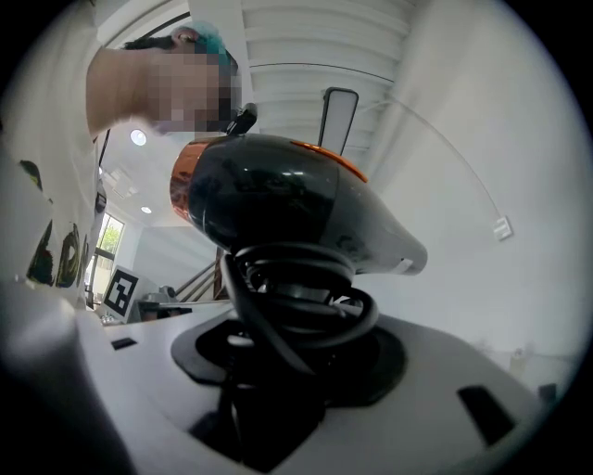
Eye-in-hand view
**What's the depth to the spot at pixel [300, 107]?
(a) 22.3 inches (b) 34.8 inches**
b

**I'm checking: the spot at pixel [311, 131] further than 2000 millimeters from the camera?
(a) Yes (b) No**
b

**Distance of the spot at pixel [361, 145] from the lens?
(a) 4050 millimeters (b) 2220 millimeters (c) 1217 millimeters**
c

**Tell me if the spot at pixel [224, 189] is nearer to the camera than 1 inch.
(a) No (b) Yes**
a

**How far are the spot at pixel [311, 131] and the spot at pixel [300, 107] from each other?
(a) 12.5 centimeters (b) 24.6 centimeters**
b

